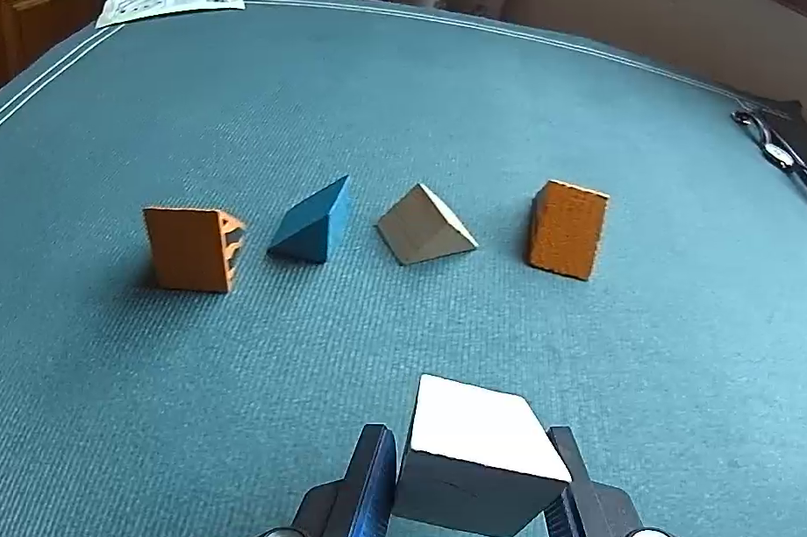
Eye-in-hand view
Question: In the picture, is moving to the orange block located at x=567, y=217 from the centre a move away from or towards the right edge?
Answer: Towards.

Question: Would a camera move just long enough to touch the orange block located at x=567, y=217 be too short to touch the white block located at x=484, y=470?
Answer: No.

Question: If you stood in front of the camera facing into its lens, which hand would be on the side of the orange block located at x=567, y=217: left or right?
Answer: Left.

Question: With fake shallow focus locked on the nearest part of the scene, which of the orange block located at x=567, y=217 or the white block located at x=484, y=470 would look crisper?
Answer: The white block.

